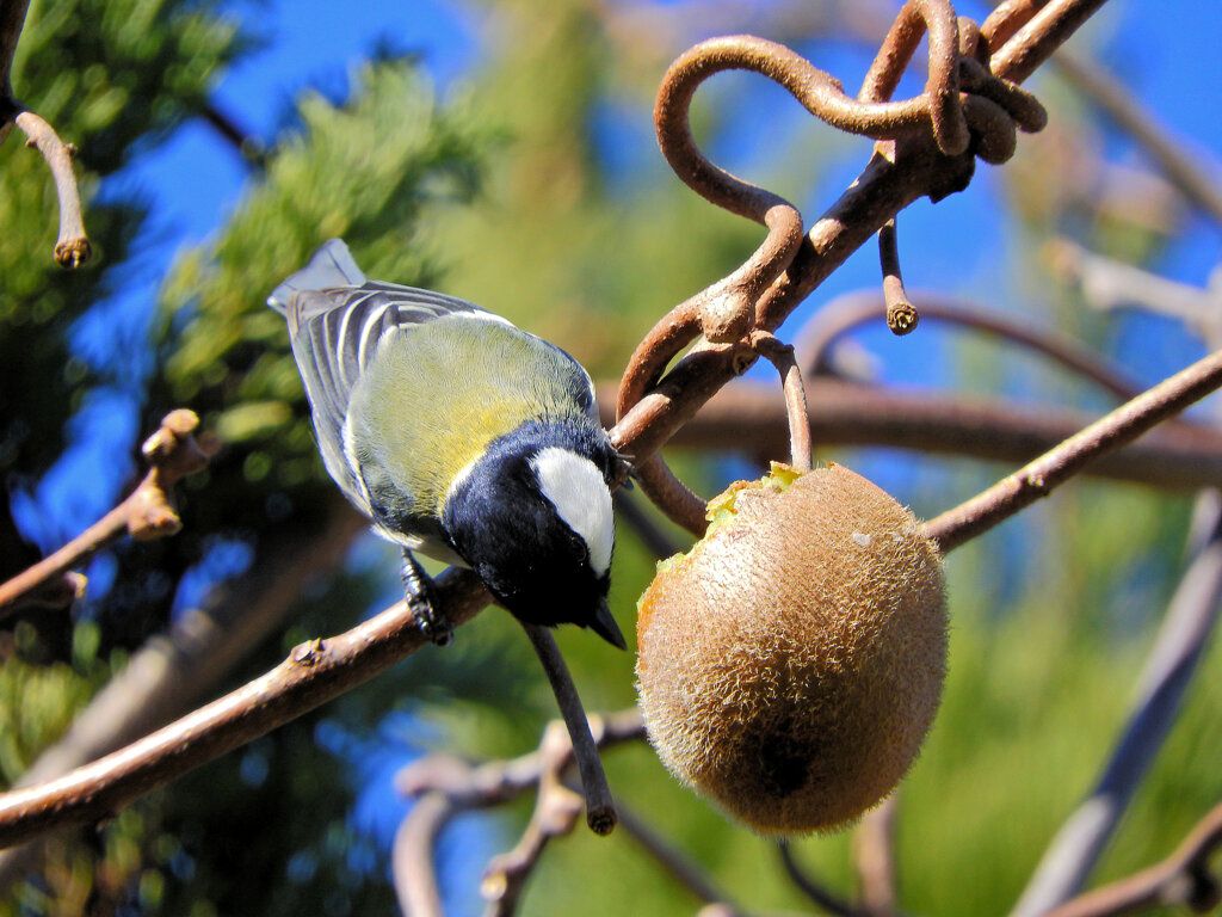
Tell me the distance from the camera to the kiwi fruit. 262 mm
How far from the camera would you say the spot at pixel x=0, y=424 is? 372 mm
How far does the spot at pixel x=6, y=681 lie from the point of view of this shot? 363 mm
How far back from the lens is the spot at pixel x=1024, y=112? 281 mm
Let me know the depth of the spot at pixel x=880, y=214. 279 mm
I'd like to know the distance between the kiwi fruit located at x=795, y=648 and the spot at pixel x=6, y=681. 183 mm
